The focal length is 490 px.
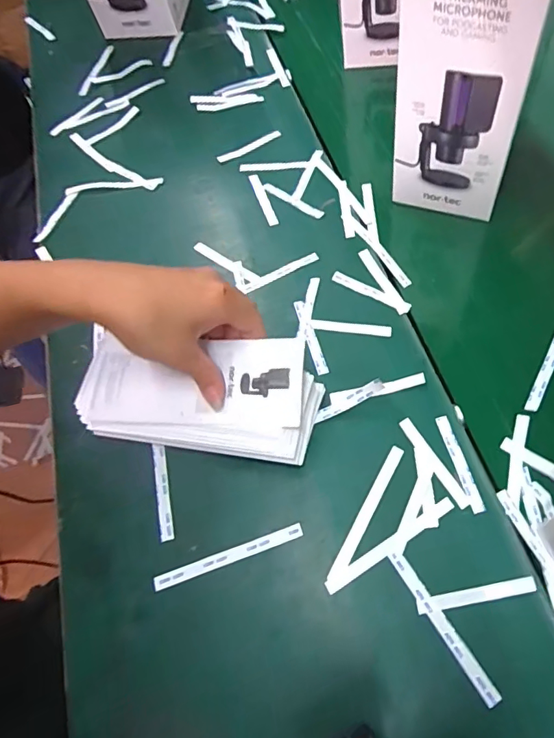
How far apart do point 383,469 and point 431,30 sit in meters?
0.37

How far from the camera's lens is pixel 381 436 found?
1.361 feet

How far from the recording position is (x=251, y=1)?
0.86m

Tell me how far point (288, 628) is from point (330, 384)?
0.20 metres

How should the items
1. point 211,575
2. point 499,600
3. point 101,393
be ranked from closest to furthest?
point 499,600 < point 211,575 < point 101,393

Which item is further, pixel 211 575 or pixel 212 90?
pixel 212 90

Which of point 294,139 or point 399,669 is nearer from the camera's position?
point 399,669

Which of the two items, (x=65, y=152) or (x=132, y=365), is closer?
(x=132, y=365)

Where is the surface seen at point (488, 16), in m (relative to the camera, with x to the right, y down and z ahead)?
(0.171, -0.279, 0.367)

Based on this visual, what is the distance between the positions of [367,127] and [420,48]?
38.5 cm

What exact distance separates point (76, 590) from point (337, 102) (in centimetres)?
74.1

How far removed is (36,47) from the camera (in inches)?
34.39

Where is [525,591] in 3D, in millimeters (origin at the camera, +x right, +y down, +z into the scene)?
(185, 166, 329)

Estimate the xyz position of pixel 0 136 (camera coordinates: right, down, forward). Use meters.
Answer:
(-0.452, -0.392, 0.931)

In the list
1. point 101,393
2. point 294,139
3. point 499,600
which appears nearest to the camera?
point 499,600

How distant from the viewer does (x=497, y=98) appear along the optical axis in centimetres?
41.5

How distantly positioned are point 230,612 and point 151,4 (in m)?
0.83

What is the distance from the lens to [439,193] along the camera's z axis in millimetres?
524

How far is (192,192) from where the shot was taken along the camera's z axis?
2.060 feet

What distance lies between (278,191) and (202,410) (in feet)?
1.01

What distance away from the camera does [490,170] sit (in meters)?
0.47

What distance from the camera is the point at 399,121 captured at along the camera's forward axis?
0.47 m

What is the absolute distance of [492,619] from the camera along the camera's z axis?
33.0cm
